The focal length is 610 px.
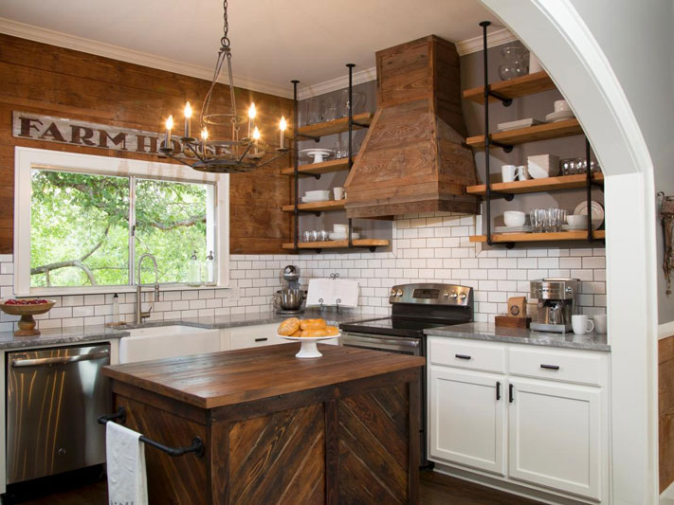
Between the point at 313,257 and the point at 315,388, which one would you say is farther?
the point at 313,257

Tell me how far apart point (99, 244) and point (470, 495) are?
10.4 feet

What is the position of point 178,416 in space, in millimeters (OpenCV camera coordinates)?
(-581, 603, 2253)

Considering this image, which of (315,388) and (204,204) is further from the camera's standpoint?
(204,204)

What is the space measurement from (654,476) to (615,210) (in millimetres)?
1359

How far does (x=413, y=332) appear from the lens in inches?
157

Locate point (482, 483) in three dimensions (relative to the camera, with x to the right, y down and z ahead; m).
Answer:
(0.92, 1.45, 3.81)

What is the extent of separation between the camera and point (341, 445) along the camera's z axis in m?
2.49

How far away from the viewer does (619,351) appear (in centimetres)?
311

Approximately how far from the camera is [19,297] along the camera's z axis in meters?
4.12

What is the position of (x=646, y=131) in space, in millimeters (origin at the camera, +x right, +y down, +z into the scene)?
(1609, -630, 3138)

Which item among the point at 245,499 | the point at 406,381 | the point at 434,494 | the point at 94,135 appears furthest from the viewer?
the point at 94,135

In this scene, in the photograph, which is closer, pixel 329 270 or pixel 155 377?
pixel 155 377

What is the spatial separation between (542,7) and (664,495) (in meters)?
2.66

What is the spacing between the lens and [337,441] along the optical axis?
2465 mm

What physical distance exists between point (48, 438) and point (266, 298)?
7.60 ft

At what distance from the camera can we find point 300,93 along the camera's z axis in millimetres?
5781

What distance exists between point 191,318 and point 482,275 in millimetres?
2349

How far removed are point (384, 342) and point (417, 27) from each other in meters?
2.21

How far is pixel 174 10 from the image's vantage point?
3975 millimetres

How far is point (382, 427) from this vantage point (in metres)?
2.67

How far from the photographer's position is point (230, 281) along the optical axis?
534 centimetres

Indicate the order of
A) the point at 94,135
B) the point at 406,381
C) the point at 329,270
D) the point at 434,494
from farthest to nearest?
the point at 329,270 > the point at 94,135 > the point at 434,494 > the point at 406,381
